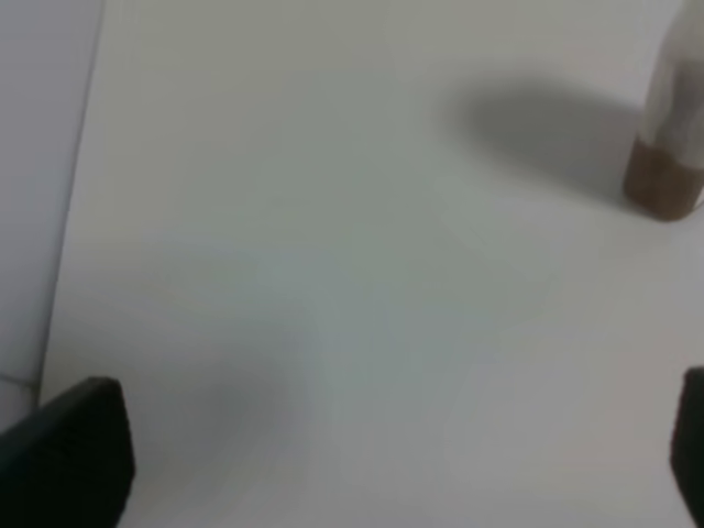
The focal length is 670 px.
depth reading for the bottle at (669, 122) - 0.280 m
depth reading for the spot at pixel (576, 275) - 0.340 m
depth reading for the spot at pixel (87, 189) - 0.443 m
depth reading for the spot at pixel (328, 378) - 0.346 m
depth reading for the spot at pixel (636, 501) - 0.289 m
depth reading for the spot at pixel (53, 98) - 0.470 m
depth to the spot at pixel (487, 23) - 0.429 m
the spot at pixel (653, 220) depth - 0.344 m
